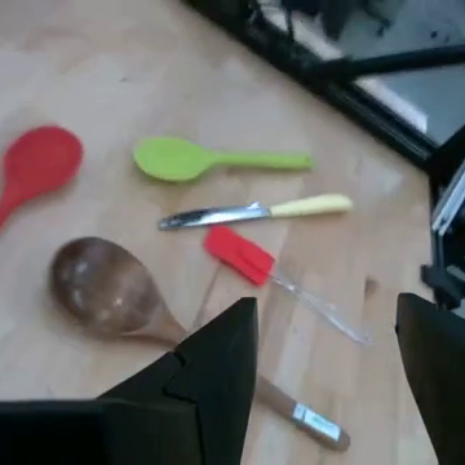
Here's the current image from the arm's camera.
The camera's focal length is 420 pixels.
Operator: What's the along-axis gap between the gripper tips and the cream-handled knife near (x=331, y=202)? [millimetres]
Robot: 319 mm
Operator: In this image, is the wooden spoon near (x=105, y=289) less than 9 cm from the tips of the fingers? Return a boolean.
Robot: false
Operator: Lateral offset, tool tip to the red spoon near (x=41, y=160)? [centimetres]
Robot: left 17.7 cm
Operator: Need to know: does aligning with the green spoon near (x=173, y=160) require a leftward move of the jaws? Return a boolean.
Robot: true
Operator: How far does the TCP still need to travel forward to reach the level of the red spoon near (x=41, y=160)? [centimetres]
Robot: 18.8 cm
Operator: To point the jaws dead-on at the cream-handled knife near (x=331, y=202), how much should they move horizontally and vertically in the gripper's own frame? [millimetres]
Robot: right 36 mm / down 58 mm
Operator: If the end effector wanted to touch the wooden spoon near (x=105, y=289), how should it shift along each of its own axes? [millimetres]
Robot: left 120 mm / down 62 mm / forward 131 mm
